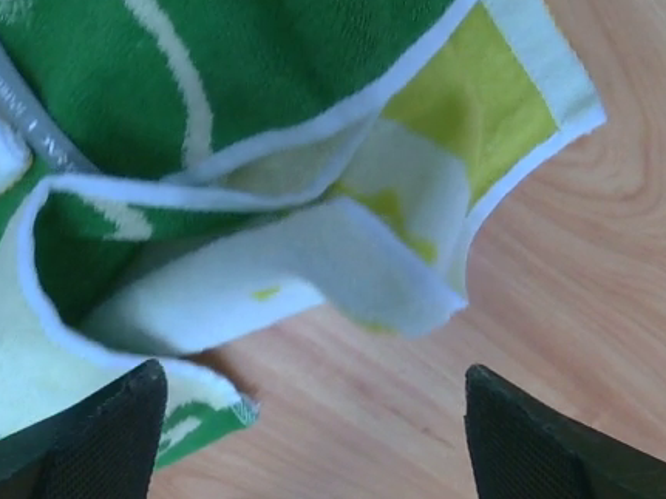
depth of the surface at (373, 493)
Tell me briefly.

The surface at (373, 493) appears at a camera distance of 27 centimeters.

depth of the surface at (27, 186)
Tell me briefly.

The surface at (27, 186) appears at a camera distance of 18 centimeters.

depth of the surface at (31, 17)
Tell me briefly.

The surface at (31, 17) appears at a camera distance of 16 centimeters.

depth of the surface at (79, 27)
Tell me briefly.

The surface at (79, 27) appears at a camera distance of 16 centimeters.

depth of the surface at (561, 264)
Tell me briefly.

The surface at (561, 264) appears at a camera distance of 23 centimeters.

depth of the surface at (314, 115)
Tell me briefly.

The surface at (314, 115) appears at a camera distance of 15 centimeters.

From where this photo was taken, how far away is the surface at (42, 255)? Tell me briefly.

The surface at (42, 255) is at a depth of 16 centimeters.

